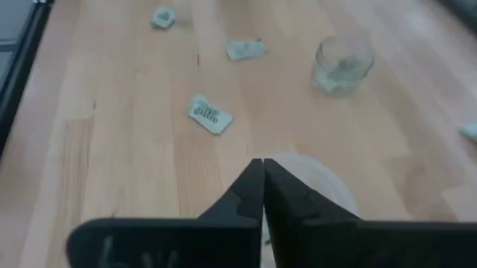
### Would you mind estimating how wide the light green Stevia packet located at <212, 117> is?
3.1 centimetres

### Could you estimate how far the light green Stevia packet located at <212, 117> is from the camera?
30.0 centimetres

